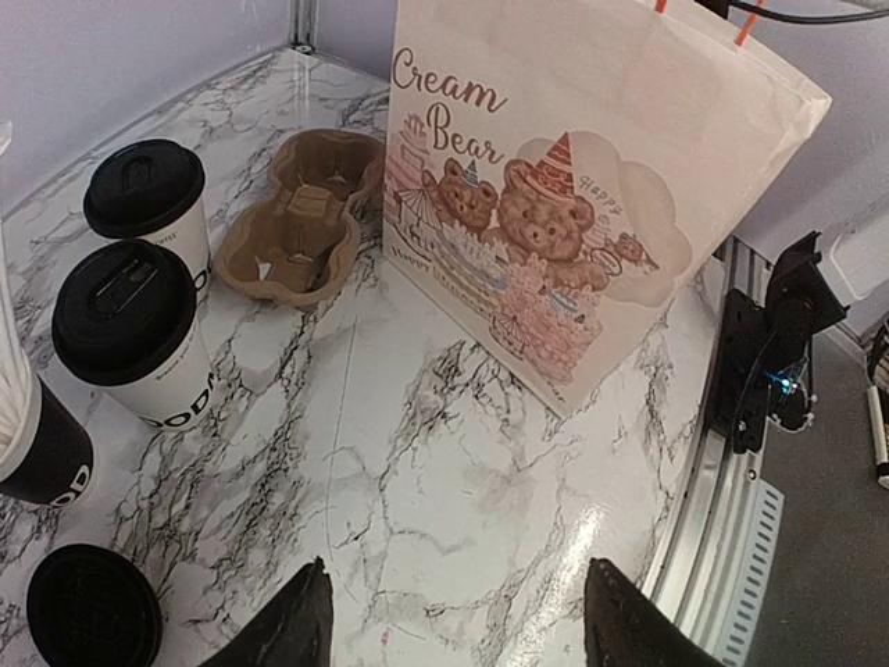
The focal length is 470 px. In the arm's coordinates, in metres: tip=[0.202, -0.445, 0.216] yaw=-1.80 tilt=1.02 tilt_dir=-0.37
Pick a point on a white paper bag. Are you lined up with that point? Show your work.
White paper bag: at (581, 145)
Where the gripper would land if it went straight down: (388, 601)
Error right in the image ≈ 0.069 m
Error up in the image ≈ 0.197 m
Image right, in the arm's axes = (cos(yaw), sin(yaw)) = (cos(-1.80), sin(-1.80)) = (-0.227, -0.974)
Image up, in the arm's axes = (-sin(yaw), cos(yaw)) = (0.974, -0.227)
Move = error right * image right + error up * image up = 0.069 * (-0.227, -0.974) + 0.197 * (0.974, -0.227) = (0.176, -0.112) m
Target = tip + move = (0.202, -0.445) + (0.176, -0.112) = (0.378, -0.557) m
Distance to move = sqrt(0.176^2 + (-0.112)^2) = 0.209 m
Lined up (within 0.02 m)? 0.209 >= 0.02, so no
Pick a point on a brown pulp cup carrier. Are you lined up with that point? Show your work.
Brown pulp cup carrier: at (288, 250)
Where the gripper would land if it went straight down: (388, 601)
Error right in the image ≈ -0.103 m
Error up in the image ≈ 0.268 m
Image right, in the arm's axes = (cos(yaw), sin(yaw)) = (cos(-1.80), sin(-1.80)) = (-0.227, -0.974)
Image up, in the arm's axes = (-sin(yaw), cos(yaw)) = (0.974, -0.227)
Move = error right * image right + error up * image up = -0.103 * (-0.227, -0.974) + 0.268 * (0.974, -0.227) = (0.284, 0.039) m
Target = tip + move = (0.202, -0.445) + (0.284, 0.039) = (0.486, -0.406) m
Distance to move = sqrt(0.284^2 + 0.039^2) = 0.287 m
Lined up (within 0.02 m)? 0.287 >= 0.02, so no
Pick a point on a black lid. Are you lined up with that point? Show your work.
Black lid: at (143, 188)
Where the gripper would land if it went straight down: (388, 601)
Error right in the image ≈ -0.178 m
Error up in the image ≈ 0.204 m
Image right, in the arm's axes = (cos(yaw), sin(yaw)) = (cos(-1.80), sin(-1.80)) = (-0.227, -0.974)
Image up, in the arm's axes = (-sin(yaw), cos(yaw)) = (0.974, -0.227)
Move = error right * image right + error up * image up = -0.178 * (-0.227, -0.974) + 0.204 * (0.974, -0.227) = (0.239, 0.127) m
Target = tip + move = (0.202, -0.445) + (0.239, 0.127) = (0.441, -0.318) m
Distance to move = sqrt(0.239^2 + 0.127^2) = 0.271 m
Lined up (within 0.02 m)? 0.271 >= 0.02, so no
